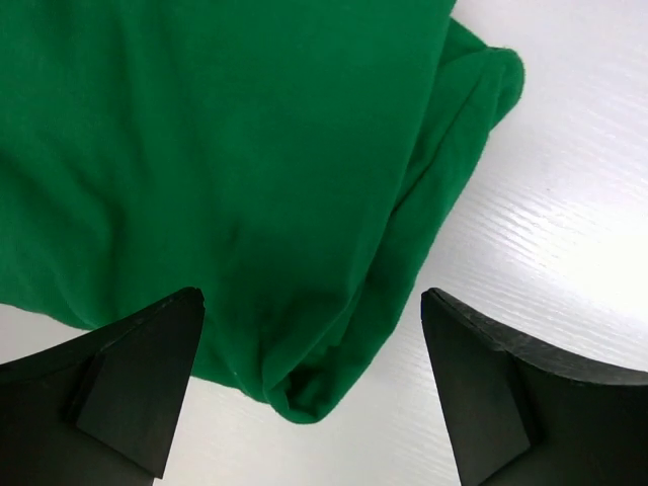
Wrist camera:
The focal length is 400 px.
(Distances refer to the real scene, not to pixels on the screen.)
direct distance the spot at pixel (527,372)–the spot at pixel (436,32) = 111 millimetres
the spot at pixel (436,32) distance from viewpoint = 130 millimetres
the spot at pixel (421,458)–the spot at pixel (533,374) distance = 194 millimetres
